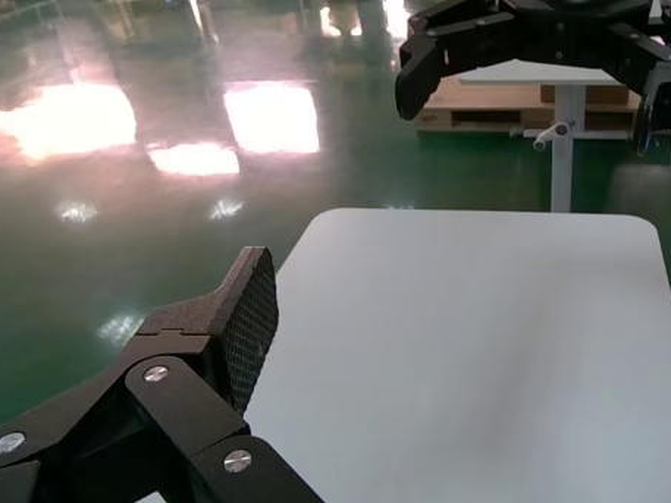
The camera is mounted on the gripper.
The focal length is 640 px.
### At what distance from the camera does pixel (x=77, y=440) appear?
10.4 cm from the camera.

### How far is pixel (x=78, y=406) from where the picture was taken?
Roughly 10.8 cm.

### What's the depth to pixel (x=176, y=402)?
Looks like 10.4 cm.

